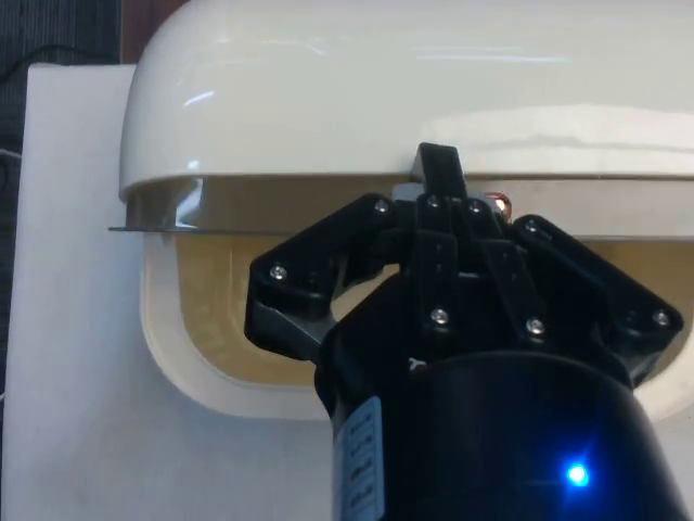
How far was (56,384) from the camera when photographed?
0.54m

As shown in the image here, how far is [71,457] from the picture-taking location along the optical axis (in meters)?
0.54

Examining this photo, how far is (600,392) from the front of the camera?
12.1 cm

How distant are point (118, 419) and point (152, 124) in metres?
0.34

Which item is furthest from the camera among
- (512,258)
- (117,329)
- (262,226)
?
(117,329)

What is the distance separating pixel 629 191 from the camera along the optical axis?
257 mm

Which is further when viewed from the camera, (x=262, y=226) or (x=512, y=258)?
(x=262, y=226)

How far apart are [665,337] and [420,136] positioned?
13.5 centimetres

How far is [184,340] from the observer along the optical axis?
0.38 metres

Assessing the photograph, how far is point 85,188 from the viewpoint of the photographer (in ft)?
1.78

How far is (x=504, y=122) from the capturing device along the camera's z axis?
260 millimetres

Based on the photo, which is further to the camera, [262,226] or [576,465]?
[262,226]

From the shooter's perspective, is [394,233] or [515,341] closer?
[515,341]

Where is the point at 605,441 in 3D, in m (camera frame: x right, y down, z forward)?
(0.043, 0.028, 0.112)

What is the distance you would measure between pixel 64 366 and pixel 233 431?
0.15m

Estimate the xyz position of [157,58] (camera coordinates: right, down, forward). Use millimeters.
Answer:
(-77, -86, 268)

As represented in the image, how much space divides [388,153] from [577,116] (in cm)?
7.6

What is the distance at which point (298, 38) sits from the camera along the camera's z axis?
272 millimetres

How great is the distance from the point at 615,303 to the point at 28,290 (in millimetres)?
503

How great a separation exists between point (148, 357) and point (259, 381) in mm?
187

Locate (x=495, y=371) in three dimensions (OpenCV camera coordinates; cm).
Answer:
(2.7, 1.8, 12.1)

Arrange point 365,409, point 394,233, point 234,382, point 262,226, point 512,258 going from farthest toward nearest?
point 234,382, point 262,226, point 394,233, point 512,258, point 365,409

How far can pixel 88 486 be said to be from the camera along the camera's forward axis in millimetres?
534
